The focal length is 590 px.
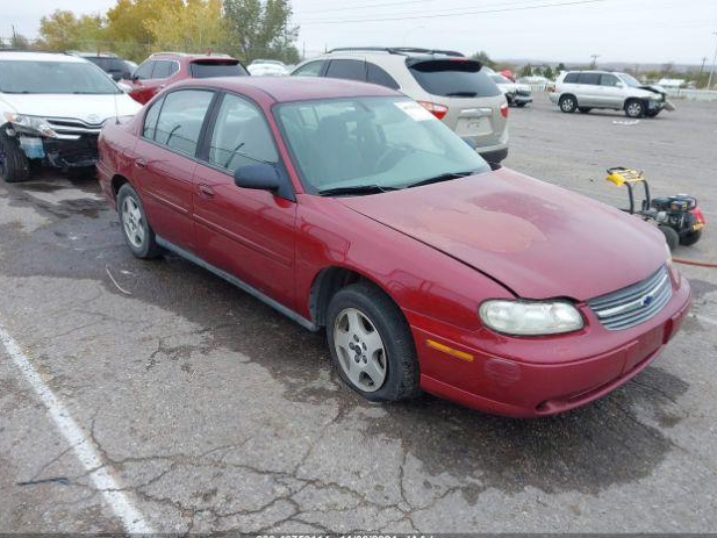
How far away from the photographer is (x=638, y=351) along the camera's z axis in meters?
2.78

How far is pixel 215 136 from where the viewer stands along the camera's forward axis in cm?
407

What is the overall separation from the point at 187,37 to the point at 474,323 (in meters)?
48.0

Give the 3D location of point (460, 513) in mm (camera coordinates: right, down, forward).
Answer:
(430, 1025, 2488)

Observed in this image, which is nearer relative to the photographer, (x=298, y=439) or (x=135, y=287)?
(x=298, y=439)

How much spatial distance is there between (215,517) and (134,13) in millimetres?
68177

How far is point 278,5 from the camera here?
45441mm

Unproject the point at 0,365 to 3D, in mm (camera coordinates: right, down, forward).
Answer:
(-2152, 580, 3556)

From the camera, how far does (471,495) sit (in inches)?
102

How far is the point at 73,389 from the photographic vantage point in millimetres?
3309

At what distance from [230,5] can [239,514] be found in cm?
4802

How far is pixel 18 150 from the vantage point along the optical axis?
7.61 meters

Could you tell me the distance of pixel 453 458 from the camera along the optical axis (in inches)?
111

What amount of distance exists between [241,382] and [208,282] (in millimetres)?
1648

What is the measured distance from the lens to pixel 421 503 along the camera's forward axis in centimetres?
253

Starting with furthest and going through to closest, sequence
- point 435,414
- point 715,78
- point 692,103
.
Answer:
point 715,78, point 692,103, point 435,414

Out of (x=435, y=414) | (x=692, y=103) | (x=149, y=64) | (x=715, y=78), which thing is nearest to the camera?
(x=435, y=414)

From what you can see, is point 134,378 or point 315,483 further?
point 134,378

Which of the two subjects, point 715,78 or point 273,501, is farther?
point 715,78

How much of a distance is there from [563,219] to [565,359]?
40.6 inches

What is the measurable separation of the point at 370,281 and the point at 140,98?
37.6ft

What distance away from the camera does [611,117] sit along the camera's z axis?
21.4 m

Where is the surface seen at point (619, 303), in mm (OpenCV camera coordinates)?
(1217, 162, 2761)
